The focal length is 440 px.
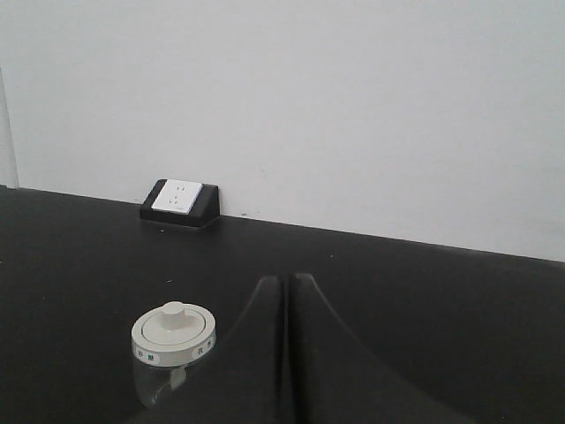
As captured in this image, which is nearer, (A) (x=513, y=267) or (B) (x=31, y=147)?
(A) (x=513, y=267)

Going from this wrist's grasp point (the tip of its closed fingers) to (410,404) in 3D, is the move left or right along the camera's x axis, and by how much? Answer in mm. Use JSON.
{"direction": "right", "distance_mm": 18}

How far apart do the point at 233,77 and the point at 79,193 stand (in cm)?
51.2

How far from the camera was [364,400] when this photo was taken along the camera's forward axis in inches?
2.51

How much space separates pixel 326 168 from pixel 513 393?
20.07 inches

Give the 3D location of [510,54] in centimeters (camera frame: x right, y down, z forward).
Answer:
(37.6, -23.3, 72.4)

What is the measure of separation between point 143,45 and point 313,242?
1.771 feet

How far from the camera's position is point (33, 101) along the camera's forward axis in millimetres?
1050

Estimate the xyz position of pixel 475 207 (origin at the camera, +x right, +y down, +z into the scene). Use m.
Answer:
(0.358, 0.021, 0.813)

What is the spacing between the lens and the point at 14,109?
107.4cm

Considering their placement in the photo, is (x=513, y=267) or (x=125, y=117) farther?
(x=125, y=117)

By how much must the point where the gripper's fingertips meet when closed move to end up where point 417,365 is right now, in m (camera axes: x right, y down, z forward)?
(0.158, 0.169, 0.393)

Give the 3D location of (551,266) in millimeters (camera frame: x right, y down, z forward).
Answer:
(472, 124, 772)

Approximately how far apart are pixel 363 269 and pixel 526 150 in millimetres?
352

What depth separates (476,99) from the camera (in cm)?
75.9

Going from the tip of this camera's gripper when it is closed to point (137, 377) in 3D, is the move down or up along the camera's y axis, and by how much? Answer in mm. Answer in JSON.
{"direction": "down", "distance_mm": 145}

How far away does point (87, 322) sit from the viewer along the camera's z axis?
57.8 centimetres

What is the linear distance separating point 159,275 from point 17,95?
0.674 metres

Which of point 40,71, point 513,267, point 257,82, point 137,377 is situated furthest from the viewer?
point 40,71

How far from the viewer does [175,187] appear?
3.143ft

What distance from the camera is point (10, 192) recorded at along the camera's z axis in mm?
1103

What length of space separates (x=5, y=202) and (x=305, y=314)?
1.132 meters

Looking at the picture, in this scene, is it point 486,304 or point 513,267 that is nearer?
point 486,304

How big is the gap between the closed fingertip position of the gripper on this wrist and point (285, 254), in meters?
0.667

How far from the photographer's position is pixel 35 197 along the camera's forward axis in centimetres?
106.9

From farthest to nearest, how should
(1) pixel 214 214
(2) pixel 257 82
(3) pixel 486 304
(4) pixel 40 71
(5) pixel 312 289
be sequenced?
(4) pixel 40 71, (1) pixel 214 214, (2) pixel 257 82, (3) pixel 486 304, (5) pixel 312 289

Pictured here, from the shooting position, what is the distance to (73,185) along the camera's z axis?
108.9 cm
